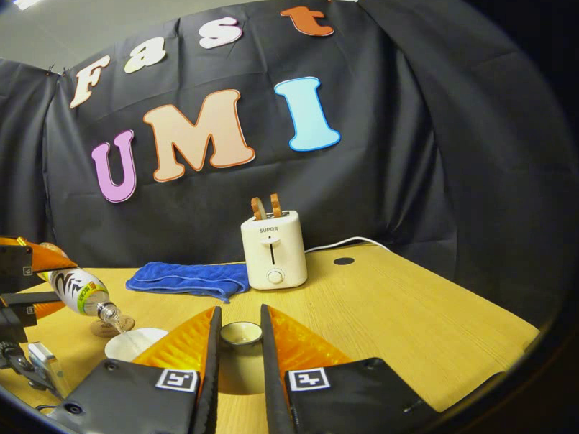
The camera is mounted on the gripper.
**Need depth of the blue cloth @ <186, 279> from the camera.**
49.7 cm.

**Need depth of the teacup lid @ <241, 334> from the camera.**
11.4 cm.

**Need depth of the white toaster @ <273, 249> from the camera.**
46.1 cm.

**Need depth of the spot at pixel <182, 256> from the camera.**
79.1 cm.

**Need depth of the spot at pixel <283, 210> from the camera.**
75.4 cm.

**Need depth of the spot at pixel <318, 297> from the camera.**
42.0 cm.

